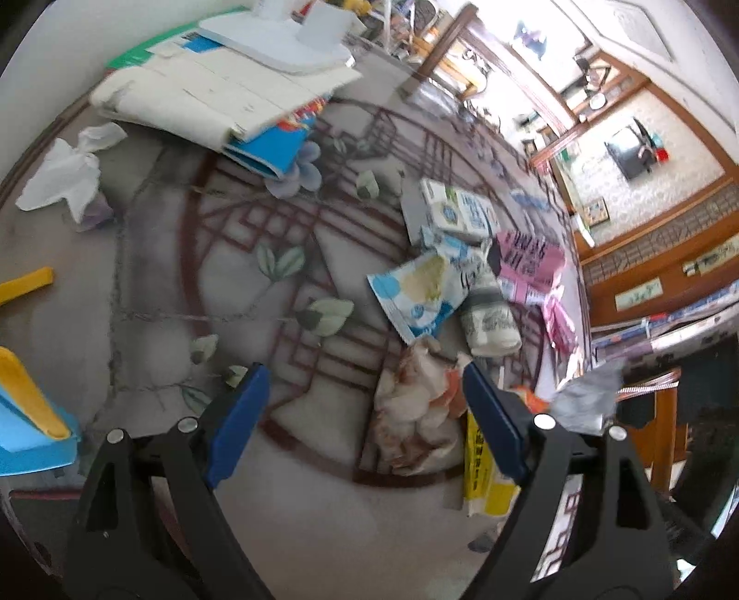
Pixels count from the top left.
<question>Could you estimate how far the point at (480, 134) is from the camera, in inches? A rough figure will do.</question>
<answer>19 in</answer>
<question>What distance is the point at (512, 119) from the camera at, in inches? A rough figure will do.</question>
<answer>140 in</answer>
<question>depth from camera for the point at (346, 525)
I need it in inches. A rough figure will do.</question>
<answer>6 in</answer>
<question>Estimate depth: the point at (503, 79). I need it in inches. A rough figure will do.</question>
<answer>18 in</answer>
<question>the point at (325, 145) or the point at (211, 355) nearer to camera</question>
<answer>the point at (211, 355)</answer>
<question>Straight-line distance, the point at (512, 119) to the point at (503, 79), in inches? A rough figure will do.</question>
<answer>171 in</answer>
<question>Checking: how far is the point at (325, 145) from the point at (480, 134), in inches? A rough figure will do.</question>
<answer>15 in</answer>
